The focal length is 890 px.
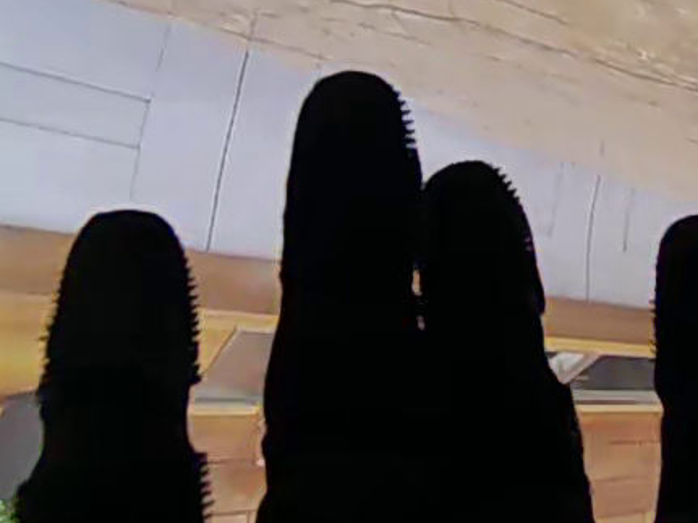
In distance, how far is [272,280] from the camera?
56.0 cm

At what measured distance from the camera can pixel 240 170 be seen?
542 millimetres

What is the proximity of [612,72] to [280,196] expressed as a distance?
23.9cm

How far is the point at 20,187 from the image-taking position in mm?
472

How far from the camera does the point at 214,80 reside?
20.49 inches

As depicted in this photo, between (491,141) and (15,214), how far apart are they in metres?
0.321

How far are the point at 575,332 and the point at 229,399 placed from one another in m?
0.324

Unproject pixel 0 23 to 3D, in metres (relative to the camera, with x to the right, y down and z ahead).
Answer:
(-0.164, -0.116, 0.448)

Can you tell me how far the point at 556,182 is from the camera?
71.5cm

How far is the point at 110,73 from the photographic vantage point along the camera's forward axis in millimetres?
485

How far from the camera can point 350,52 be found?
454 mm

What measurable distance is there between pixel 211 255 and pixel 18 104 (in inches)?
5.27

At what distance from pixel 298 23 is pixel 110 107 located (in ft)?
0.416

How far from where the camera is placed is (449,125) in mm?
593

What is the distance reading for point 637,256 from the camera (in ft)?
2.635

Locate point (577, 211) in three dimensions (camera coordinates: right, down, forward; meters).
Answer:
(0.197, -0.043, 0.739)

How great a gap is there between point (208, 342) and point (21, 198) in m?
0.129

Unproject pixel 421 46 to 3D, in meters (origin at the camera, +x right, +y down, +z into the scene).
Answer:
(0.035, -0.102, 0.410)
